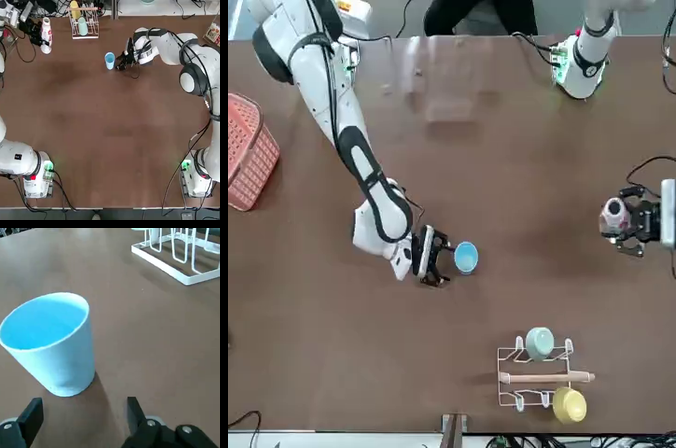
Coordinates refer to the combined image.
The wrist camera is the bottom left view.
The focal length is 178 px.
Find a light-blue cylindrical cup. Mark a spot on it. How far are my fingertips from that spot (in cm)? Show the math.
Where the fingertips would meet: at (86, 401), depth ≈ 15.6 cm
Light-blue cylindrical cup: at (56, 347), depth ≈ 12.1 cm
Forward = object depth - fingertip depth = 12.1 - 15.6 = -3.5 cm
Right of the fingertips ≈ -1.8 cm
Down from the fingertips ≈ -4.9 cm
Total distance = √(forward² + right² + down²) = √((-3.5)² + (-1.8)² + (-4.9)²) = 6.3 cm
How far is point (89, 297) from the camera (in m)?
0.32
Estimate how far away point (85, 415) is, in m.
0.17
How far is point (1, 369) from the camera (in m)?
0.23
